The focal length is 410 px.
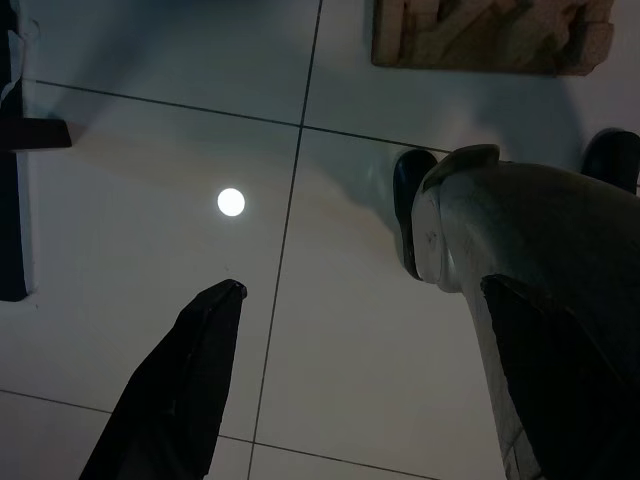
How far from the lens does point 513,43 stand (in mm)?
480

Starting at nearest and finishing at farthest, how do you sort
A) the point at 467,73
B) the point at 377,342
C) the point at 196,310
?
1. the point at 196,310
2. the point at 467,73
3. the point at 377,342

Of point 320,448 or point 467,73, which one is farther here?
point 320,448

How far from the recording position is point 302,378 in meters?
0.676

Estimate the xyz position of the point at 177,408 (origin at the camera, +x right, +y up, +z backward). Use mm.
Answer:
(-25, -28, -68)

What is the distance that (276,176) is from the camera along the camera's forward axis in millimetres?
589

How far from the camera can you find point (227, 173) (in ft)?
1.943

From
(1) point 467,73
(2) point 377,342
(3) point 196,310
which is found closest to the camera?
(3) point 196,310

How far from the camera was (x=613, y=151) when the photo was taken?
0.520 meters

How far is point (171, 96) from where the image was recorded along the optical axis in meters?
0.568

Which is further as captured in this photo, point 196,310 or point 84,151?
point 84,151

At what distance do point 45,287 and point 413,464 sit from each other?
2.273ft

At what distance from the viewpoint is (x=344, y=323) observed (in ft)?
2.107

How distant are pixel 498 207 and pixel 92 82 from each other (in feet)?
1.953

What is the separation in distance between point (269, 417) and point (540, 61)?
669mm

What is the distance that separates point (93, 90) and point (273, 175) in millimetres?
279

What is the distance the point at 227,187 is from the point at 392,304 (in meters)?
0.306

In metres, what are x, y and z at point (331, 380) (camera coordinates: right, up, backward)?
(0.013, -0.234, -0.674)

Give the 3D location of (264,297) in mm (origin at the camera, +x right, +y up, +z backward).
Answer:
(-93, -91, -639)

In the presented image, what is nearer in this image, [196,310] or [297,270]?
[196,310]

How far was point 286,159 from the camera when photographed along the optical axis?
0.582 metres

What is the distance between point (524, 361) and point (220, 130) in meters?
0.554

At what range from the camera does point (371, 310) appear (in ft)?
2.078
